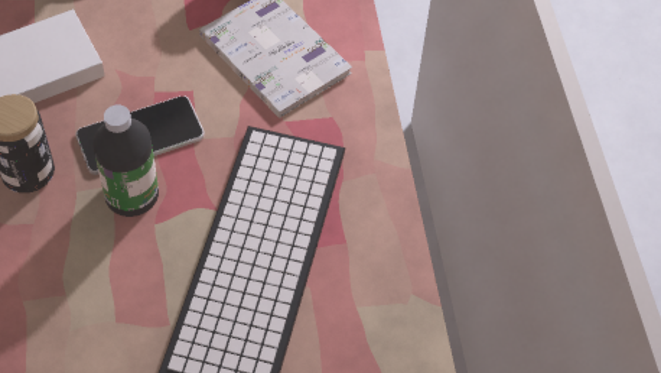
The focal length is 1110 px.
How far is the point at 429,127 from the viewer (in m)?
2.129

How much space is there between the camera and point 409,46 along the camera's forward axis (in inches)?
95.35

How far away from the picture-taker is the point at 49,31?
149.4 cm

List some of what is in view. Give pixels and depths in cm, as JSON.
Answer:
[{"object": "box", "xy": [16, 67], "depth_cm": 145.7}, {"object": "book", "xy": [274, 52], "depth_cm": 150.8}, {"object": "bottle", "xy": [126, 164], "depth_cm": 127.9}]

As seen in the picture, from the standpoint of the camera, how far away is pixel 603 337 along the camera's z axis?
1.282m

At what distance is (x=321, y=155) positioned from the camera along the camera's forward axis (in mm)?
1418

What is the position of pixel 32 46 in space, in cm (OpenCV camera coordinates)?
(-40.2, -18.7, 147.8)

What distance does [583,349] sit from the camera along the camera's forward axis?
1357mm

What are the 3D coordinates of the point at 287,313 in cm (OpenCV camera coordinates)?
(-4.9, 14.5, 129.3)

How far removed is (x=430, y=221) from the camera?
2179 mm

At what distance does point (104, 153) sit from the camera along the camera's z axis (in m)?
1.276

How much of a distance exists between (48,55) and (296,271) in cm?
46.0
